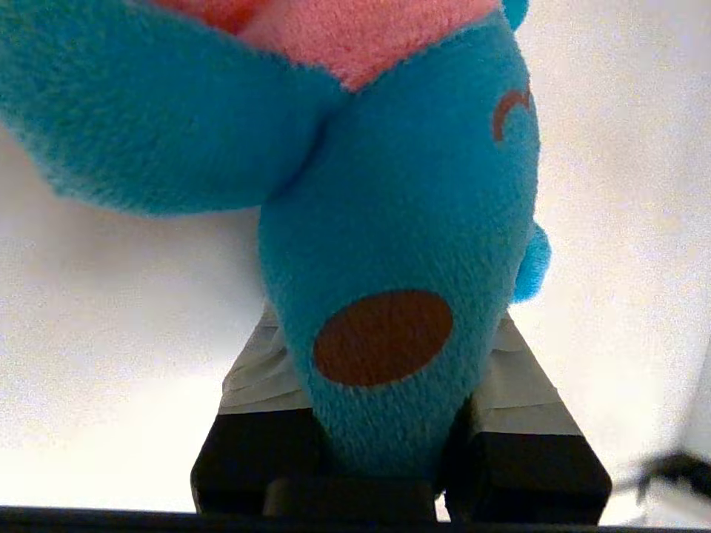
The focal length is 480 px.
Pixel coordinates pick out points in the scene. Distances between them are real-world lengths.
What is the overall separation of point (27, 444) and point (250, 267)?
0.094 m

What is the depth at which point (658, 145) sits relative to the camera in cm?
36.1

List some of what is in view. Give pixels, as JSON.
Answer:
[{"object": "teal plush toy", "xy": [405, 244]}]

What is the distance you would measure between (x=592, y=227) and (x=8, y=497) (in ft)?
1.131

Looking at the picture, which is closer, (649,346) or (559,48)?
(559,48)

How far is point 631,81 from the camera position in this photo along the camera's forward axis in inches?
13.02

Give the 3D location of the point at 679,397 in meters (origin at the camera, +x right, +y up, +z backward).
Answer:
(0.290, -0.118, -0.442)

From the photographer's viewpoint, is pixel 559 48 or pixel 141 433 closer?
pixel 141 433

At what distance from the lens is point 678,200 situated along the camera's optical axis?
390mm

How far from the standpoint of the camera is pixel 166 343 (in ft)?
0.557

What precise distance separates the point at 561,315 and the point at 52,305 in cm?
29.5

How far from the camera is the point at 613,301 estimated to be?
0.363 metres

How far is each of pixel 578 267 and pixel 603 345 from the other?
0.248 ft

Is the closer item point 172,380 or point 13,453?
point 13,453

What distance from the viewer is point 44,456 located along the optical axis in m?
0.151

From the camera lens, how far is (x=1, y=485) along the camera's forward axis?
145mm

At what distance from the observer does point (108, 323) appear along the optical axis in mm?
157

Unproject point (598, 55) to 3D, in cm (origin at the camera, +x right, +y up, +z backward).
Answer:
(15.1, 13.1, -30.8)
